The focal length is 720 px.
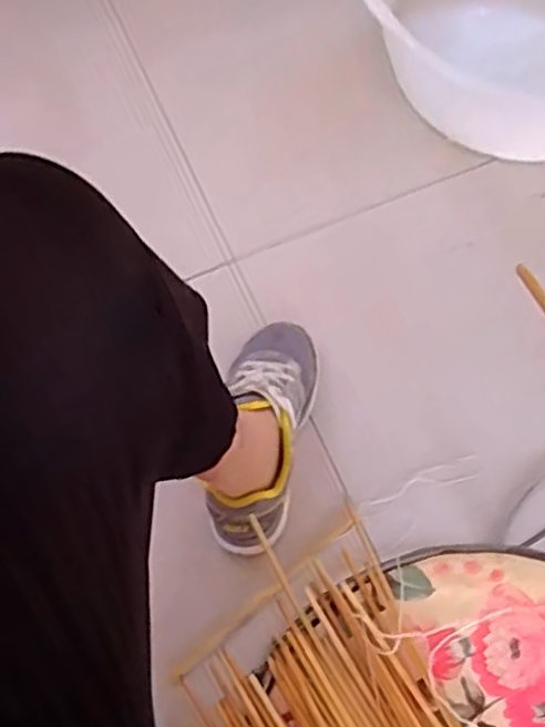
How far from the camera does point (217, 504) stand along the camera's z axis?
68.2 cm

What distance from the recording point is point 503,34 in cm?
100.8

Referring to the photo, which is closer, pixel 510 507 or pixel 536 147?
pixel 510 507

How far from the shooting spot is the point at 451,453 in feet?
2.514

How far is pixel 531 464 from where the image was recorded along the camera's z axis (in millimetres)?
756

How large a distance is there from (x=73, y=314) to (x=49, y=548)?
0.138 meters

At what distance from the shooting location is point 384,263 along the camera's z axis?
87.2 centimetres

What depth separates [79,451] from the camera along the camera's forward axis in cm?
42.0

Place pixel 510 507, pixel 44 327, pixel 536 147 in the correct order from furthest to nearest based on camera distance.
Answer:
1. pixel 536 147
2. pixel 510 507
3. pixel 44 327

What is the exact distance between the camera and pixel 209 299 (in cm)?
85.9

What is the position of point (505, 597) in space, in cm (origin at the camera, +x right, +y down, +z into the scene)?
(14.0, 14.1, 40.3)

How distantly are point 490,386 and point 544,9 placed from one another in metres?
0.505

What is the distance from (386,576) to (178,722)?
36.6cm

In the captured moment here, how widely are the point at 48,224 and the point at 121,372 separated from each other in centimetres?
8.5

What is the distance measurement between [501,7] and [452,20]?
62 mm

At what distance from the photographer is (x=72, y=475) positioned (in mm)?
421

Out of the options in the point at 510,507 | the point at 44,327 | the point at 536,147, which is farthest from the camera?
the point at 536,147

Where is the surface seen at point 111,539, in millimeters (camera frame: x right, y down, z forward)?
(-99, 110, 433)

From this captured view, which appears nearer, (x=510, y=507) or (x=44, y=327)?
(x=44, y=327)

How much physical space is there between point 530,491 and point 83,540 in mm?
505

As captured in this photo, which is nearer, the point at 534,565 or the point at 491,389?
the point at 534,565

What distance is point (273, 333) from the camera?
80.8cm

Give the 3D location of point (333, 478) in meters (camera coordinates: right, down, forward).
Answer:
(0.067, 0.130, 0.772)
